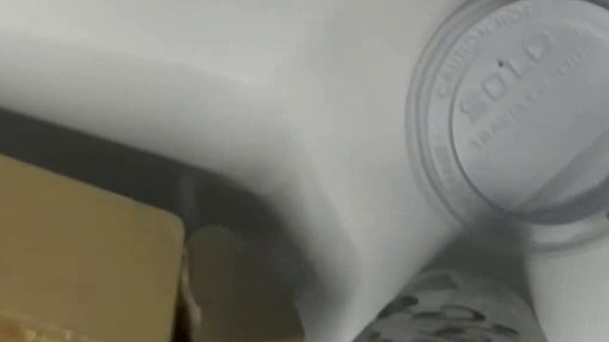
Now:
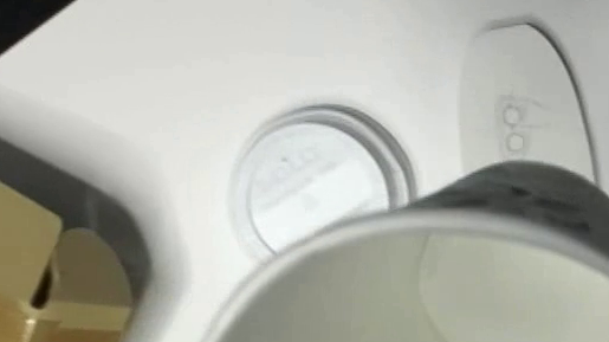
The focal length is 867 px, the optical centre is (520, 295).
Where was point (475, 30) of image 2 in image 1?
out of view
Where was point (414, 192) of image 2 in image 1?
out of view
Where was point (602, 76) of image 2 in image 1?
out of view
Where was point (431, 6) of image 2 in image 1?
out of view
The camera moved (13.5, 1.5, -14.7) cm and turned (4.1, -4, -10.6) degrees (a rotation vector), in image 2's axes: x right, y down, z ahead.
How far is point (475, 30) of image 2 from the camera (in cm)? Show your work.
In image 1: out of view, so can't triangulate
Depth ≈ 40.6 cm
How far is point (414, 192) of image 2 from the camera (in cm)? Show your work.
In image 1: out of view, so can't triangulate
Depth ≈ 42.5 cm
